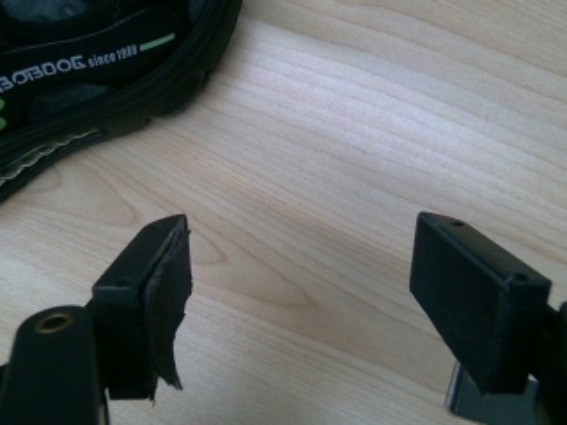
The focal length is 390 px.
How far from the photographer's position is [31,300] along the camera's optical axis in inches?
5.96

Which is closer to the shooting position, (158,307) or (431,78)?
(158,307)

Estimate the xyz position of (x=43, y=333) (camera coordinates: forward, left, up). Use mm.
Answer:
(61, 39, -20)

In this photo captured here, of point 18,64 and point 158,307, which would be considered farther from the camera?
point 18,64

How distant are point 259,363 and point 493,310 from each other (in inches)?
3.99

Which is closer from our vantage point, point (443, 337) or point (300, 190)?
point (443, 337)

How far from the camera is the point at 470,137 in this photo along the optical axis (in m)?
0.161

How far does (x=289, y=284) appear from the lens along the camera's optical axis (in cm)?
15.3

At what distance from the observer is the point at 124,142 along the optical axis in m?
0.159

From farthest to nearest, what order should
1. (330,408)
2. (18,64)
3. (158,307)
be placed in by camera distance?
(330,408) > (18,64) > (158,307)

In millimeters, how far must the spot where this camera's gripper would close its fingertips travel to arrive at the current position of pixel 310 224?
44

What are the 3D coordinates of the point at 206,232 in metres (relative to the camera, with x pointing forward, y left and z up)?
(0.155, 0.031, -0.008)

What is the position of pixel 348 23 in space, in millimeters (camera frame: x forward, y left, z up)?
(166, -28, 81)

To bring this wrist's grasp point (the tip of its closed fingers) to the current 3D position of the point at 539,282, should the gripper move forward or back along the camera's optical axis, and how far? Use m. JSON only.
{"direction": "back", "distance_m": 0.045}

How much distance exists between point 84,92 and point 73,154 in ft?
0.113

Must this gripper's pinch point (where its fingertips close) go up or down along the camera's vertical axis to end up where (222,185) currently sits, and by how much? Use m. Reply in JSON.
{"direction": "up", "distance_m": 0.020}

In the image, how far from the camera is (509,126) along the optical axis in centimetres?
16.1

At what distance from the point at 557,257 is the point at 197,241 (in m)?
0.144

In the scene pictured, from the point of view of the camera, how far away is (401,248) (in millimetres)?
155

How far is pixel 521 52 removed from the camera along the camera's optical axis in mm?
165

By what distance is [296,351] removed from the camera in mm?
150

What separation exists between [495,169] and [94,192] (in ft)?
0.541

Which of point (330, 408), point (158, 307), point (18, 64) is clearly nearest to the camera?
point (158, 307)

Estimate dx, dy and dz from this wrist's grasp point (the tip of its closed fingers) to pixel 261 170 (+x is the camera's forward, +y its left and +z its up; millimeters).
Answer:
(46, 14, 26)

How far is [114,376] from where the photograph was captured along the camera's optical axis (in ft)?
0.222

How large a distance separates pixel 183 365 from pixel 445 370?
102 mm

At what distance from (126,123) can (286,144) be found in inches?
2.53
